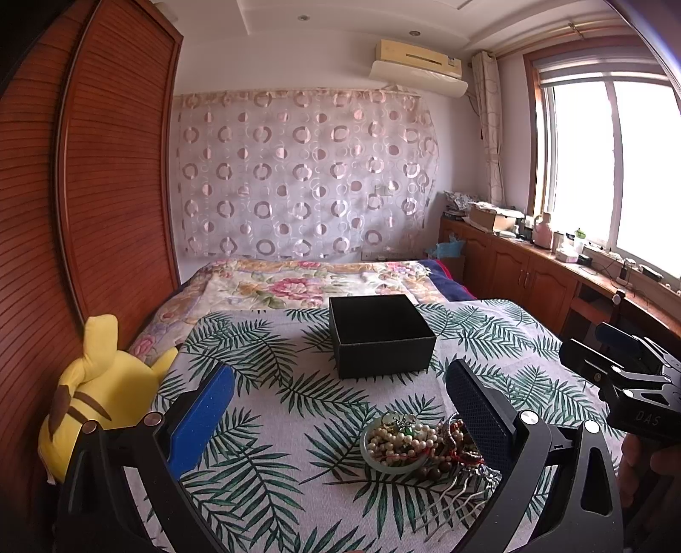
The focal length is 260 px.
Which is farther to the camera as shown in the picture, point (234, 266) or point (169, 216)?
point (234, 266)

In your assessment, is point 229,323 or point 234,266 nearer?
point 229,323

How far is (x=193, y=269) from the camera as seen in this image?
2111 mm

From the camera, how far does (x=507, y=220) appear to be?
1.591 meters

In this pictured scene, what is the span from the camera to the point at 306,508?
6.58 inches

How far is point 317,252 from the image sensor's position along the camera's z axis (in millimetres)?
2254

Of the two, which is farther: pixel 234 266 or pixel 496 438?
pixel 234 266

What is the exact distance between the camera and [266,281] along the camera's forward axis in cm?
132.5

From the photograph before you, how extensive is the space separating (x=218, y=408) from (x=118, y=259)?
100.3 centimetres

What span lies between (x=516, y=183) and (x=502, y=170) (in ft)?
0.616

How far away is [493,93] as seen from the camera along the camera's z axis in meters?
1.497

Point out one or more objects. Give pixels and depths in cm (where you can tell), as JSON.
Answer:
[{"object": "yellow plush toy", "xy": [100, 391]}, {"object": "floral blanket", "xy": [307, 281], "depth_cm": 135.7}, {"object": "dark bangle", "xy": [458, 447]}, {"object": "silver hair comb", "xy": [451, 502]}, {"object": "wooden wardrobe", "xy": [85, 192]}]

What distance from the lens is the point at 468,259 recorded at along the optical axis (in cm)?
191.0

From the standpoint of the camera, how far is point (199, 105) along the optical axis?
5.103 feet

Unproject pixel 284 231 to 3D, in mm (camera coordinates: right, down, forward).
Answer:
(-463, -489, 2138)

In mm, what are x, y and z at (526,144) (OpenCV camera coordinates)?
(1508, -1173, 1473)

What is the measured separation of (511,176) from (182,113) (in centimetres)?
286.4

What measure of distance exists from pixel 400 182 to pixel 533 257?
128.4cm
